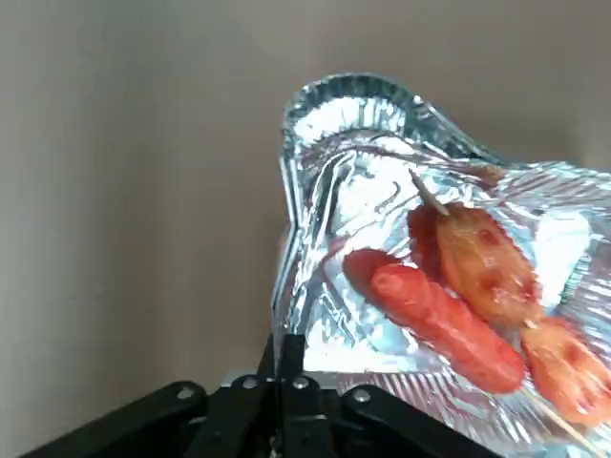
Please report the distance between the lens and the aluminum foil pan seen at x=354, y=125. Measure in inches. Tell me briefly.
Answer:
Close to 6.6 in.
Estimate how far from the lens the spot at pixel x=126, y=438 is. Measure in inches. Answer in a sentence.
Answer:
That's 3.4 in.
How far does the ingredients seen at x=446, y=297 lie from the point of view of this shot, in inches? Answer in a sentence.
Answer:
Its depth is about 6.3 in.
